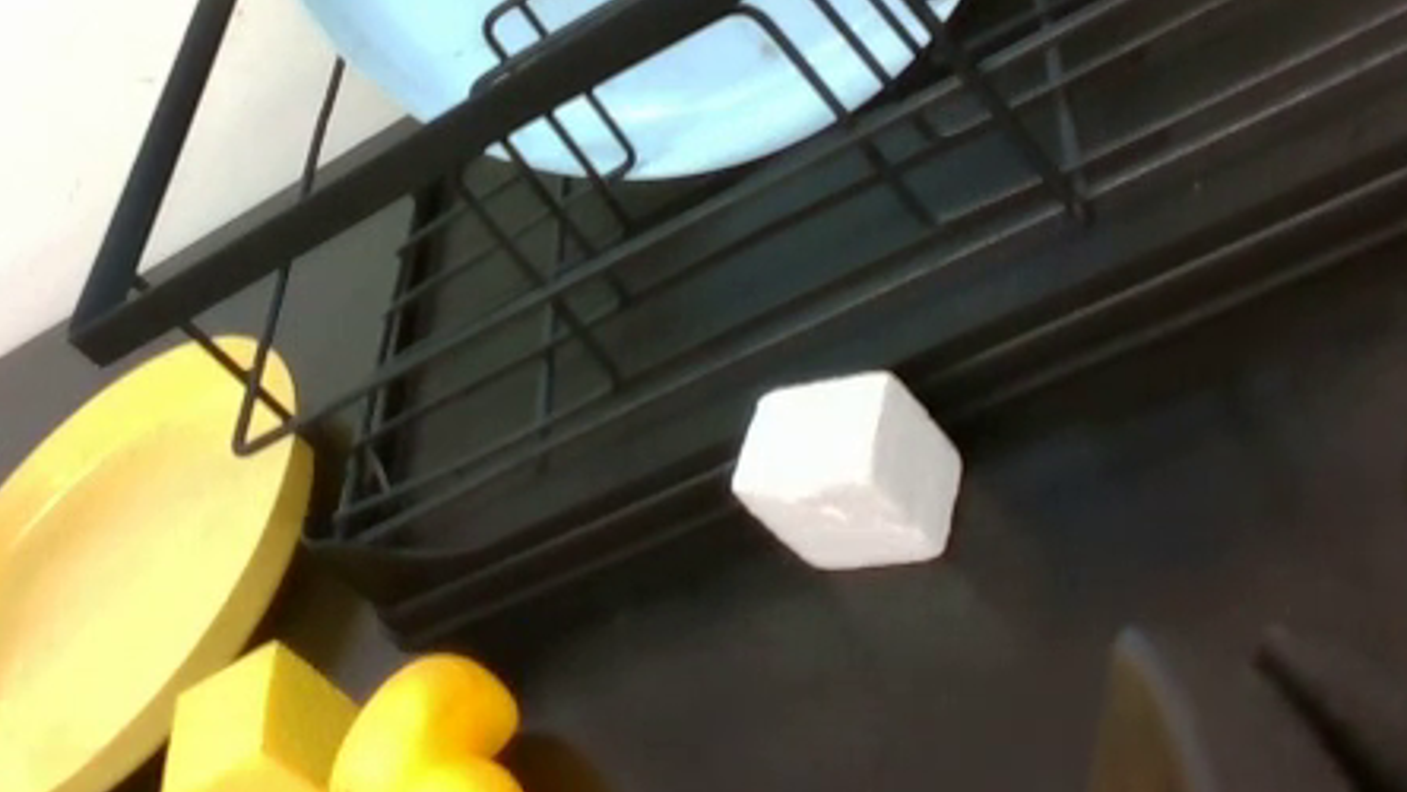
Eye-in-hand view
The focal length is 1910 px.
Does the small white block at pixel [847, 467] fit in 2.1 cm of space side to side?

Nope.

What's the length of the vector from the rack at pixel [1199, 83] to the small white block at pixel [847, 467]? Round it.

12 cm.

